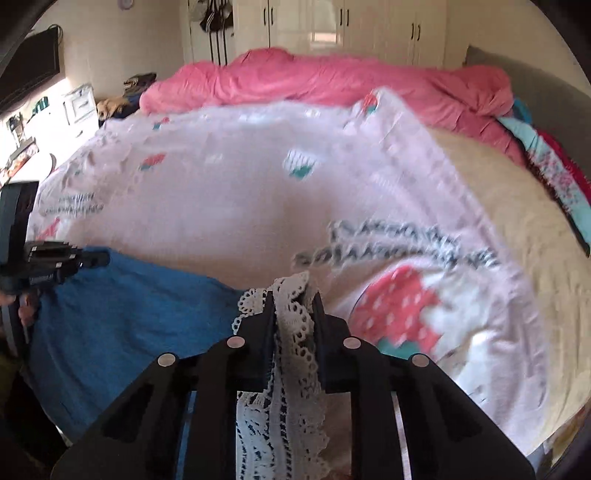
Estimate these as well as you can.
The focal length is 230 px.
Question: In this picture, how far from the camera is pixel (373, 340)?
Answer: 5.5 inches

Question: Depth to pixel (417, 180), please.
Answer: 11.3 inches

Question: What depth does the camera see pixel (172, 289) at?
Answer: 7.0 inches

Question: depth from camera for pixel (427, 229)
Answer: 9.0 inches

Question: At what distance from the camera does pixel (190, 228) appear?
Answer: 9.7 inches

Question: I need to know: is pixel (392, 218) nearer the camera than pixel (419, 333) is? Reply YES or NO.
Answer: NO

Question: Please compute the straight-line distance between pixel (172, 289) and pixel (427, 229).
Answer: 10.8 inches

